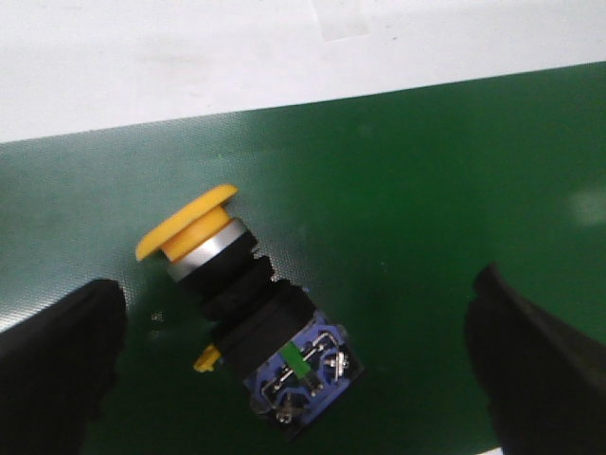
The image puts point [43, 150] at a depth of 172 millimetres.
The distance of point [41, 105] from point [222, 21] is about 89 millimetres.
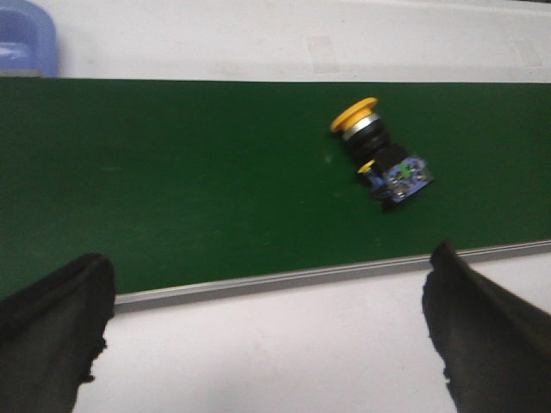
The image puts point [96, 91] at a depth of 297 millimetres.
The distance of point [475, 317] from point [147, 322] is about 266 millimetres.
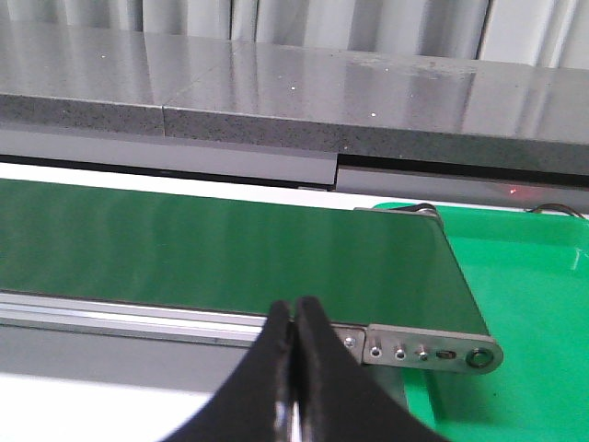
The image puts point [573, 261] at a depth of 489 millimetres.
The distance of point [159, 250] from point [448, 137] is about 378 millimetres.
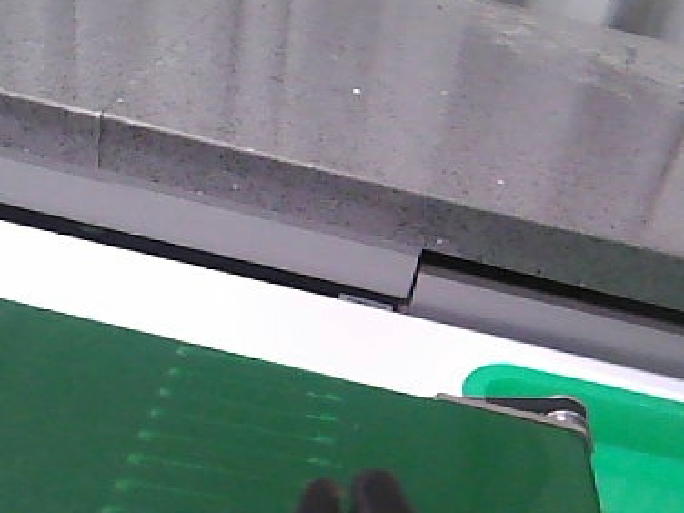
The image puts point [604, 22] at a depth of 1110 millimetres.
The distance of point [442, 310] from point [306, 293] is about 97 millimetres.
